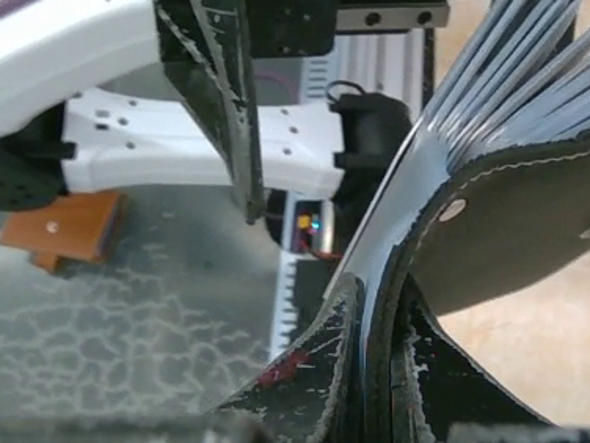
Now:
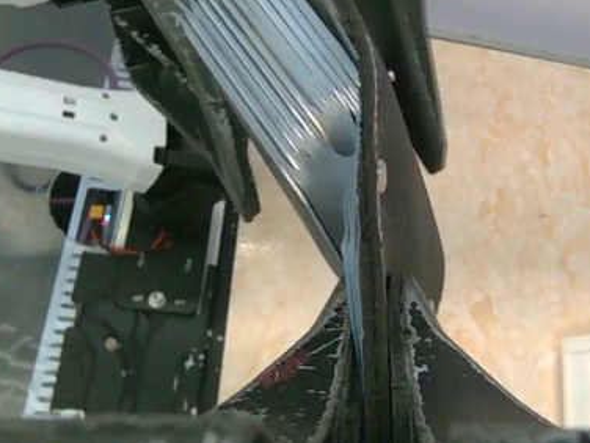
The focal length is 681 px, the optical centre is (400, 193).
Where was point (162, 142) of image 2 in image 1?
[340, 147]
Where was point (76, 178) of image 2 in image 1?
[283, 193]
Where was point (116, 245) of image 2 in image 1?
[325, 251]
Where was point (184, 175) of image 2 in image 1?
[365, 176]
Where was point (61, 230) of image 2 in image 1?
[277, 242]
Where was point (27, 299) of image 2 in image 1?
[256, 307]
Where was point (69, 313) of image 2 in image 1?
[291, 317]
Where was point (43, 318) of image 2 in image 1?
[269, 323]
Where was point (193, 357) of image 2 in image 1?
hidden
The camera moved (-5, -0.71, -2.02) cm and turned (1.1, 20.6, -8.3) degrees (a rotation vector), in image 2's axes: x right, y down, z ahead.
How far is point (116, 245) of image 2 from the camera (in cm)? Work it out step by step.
In image 1: (325, 251)
Lens distortion: small
Corrected for the turn = (325, 251) rotated by (-1.1, -20.6, 8.3) degrees = (45, 240)
Shift in x = 45 - 116 = -71 px
Pixels from centre = 45 - 400 = -355 px
Depth = (focal length * move right - pixels from centre * move ahead) / shift = (681 * (-5) - (-355) * (-2.02)) / (-71) = (-3405 - 717.1) / (-71) = -4122.1 / (-71) = 58.1 cm
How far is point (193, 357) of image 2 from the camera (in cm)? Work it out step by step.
In image 1: hidden, so can't triangulate
Estimated depth: about 57.4 cm
